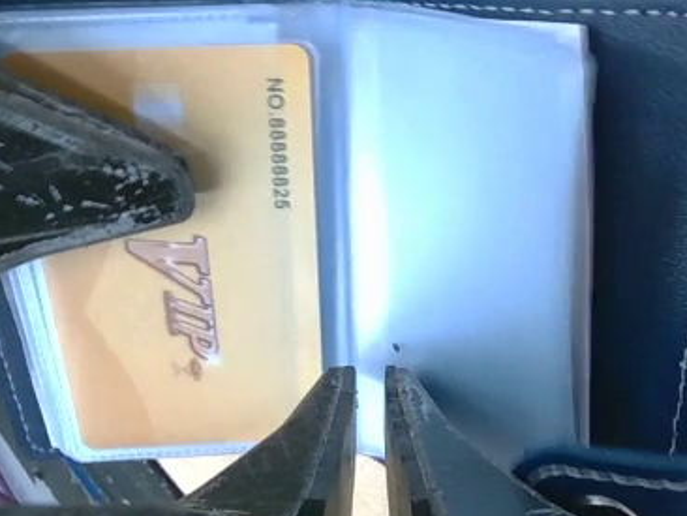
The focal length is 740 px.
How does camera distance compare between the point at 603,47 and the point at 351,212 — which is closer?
the point at 603,47

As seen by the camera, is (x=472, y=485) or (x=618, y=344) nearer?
(x=472, y=485)

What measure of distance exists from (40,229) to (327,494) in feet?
0.234

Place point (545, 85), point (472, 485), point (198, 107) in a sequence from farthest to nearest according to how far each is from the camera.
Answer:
1. point (198, 107)
2. point (545, 85)
3. point (472, 485)

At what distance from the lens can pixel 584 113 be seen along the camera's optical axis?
0.102 metres

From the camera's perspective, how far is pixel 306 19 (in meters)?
0.130

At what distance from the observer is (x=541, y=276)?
0.113 metres

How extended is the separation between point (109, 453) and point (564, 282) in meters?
0.105

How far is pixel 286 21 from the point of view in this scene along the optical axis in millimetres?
131

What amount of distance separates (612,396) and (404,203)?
4.8cm

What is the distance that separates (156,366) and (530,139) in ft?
0.289

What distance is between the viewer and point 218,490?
0.084 meters

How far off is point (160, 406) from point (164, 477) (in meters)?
0.138

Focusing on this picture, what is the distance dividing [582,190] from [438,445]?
0.042 m

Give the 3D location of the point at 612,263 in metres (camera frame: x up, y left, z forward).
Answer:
(-0.001, -0.040, 0.107)

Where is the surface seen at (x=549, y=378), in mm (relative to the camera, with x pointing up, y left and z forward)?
(-19, -33, 116)

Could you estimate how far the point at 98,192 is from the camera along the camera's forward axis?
128 mm

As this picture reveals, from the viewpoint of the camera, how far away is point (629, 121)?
100mm

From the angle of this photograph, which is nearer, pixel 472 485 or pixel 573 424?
pixel 472 485

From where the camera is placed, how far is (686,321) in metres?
0.099

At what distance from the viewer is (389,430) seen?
0.401 ft

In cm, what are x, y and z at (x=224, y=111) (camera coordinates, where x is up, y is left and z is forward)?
(2.6, 2.1, 13.5)

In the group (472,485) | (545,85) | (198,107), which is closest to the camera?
(472,485)
